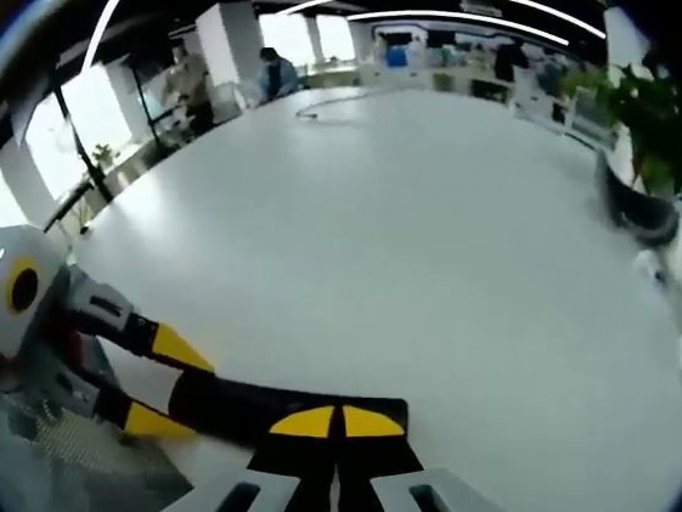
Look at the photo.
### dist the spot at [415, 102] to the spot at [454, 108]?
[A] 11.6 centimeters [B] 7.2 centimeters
[A]

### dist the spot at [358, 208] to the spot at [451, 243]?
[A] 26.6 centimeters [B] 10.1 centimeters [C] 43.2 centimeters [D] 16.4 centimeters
[B]

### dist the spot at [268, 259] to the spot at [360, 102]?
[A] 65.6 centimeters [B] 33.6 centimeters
[A]

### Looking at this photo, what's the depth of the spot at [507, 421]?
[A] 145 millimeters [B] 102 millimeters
[B]

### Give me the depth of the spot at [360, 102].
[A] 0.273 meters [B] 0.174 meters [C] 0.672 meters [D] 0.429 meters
[C]

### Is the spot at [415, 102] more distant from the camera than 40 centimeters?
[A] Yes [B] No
[A]

